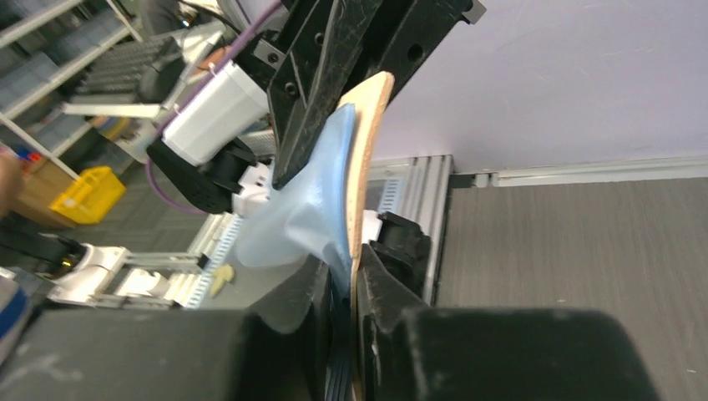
Please determine how far apart the spot at (186, 305) and the spot at (105, 253) are. Give it in cm. Just the number.
31.2
The spot at (186, 305) further away than the spot at (499, 272)? True or false?
True
Say how far the spot at (206, 348) is from the spot at (499, 272). Give it in cm. Just the number.
57.2
